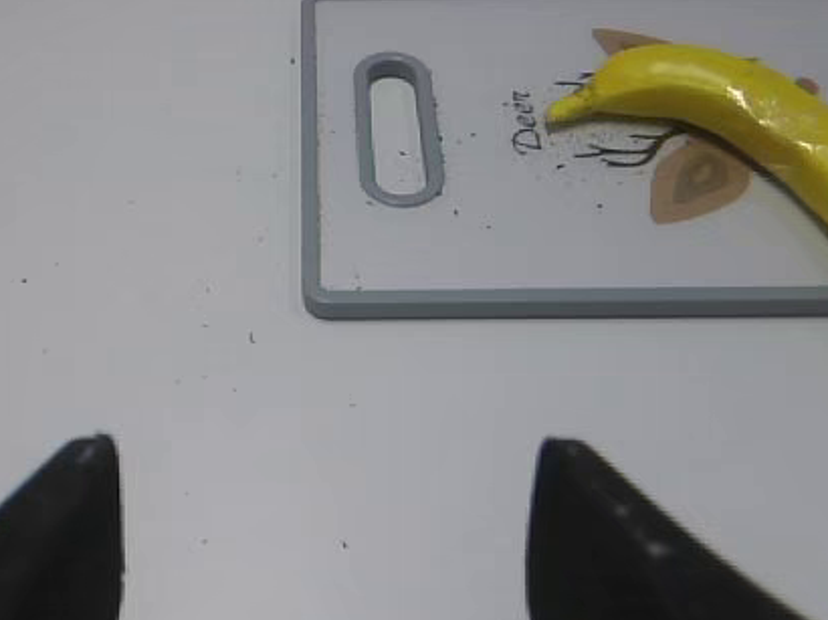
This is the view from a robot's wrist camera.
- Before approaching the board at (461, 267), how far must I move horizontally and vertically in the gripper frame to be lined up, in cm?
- Right: 6 centimetres, down: 9 centimetres.
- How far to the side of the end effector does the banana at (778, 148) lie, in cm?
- Right: 21 centimetres.
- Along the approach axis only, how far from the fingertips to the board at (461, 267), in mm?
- 302 millimetres.
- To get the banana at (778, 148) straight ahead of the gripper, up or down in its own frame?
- Down.
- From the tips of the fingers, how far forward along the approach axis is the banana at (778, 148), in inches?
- 13 inches.
